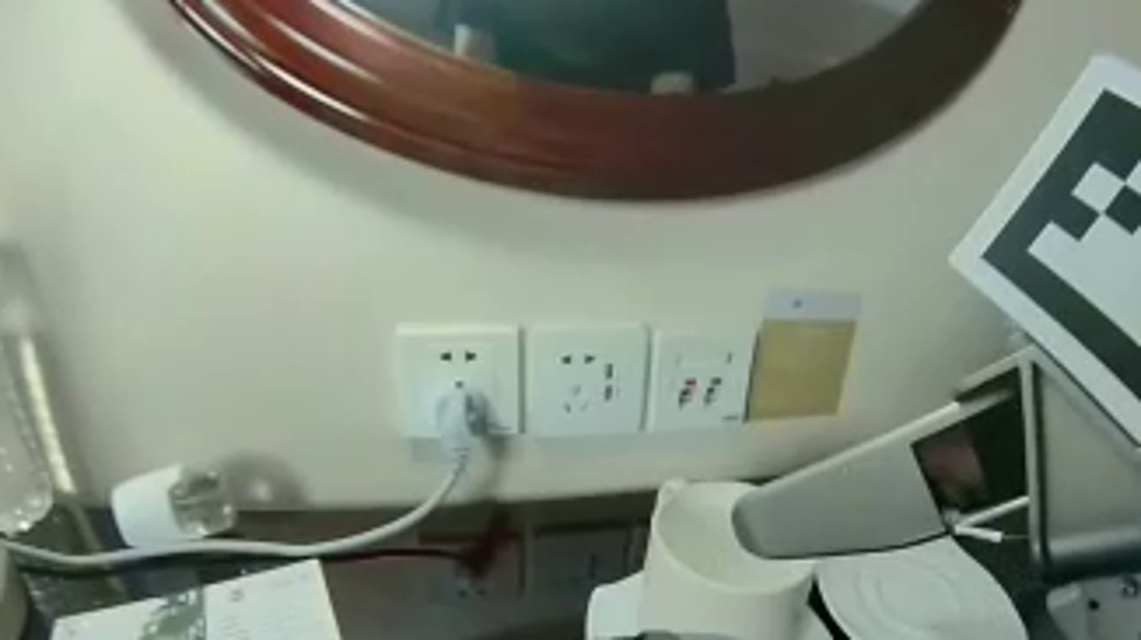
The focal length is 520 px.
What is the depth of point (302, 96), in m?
0.264
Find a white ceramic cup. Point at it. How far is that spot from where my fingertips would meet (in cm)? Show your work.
Where the fingertips would meet: pixel (675, 608), depth ≈ 11.0 cm
White ceramic cup: pixel (701, 578), depth ≈ 21.6 cm
Forward = object depth − fingertip depth = 21.6 − 11.0 = 10.6 cm
Right of the fingertips ≈ 1.9 cm
Down from the fingertips ≈ 3.8 cm
Straight-line distance = √(forward² + right² + down²) = √(10.6² + 1.9² + 3.8²) = 11.4 cm
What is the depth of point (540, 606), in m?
0.317
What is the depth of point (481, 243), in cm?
35.1
